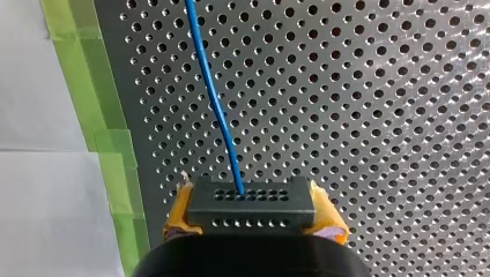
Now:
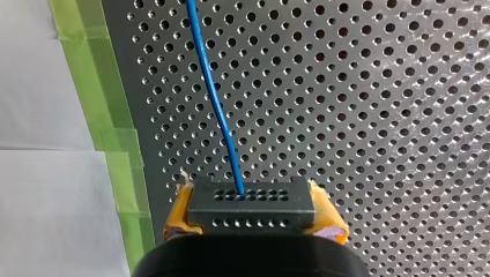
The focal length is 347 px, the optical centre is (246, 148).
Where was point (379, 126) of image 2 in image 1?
[372, 125]
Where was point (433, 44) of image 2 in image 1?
[426, 44]
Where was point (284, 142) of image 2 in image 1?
[278, 142]
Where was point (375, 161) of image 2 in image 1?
[368, 160]
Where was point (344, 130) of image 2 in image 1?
[338, 130]
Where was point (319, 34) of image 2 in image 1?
[312, 33]
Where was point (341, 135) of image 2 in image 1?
[335, 135]
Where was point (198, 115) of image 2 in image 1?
[192, 115]
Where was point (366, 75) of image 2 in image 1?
[359, 75]
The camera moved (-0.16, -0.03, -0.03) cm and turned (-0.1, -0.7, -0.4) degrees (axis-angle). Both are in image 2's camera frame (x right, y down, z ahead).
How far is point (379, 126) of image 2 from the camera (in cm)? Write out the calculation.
In image 1: (372, 125)
Lens distortion: small
Without the rotation = (372, 125) rotated by (0.1, 0.7, 0.4) degrees = (377, 125)
Parallax in x = 377 - 379 = -2 px, too small to triangulate
Depth ≈ 34.4 cm
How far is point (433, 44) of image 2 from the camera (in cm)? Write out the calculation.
In image 1: (426, 44)
Lens distortion: small
Without the rotation = (426, 44) rotated by (0.1, 0.7, 0.4) degrees = (432, 44)
Parallax in x = 432 - 433 = -1 px, too small to triangulate
Depth ≈ 30.8 cm
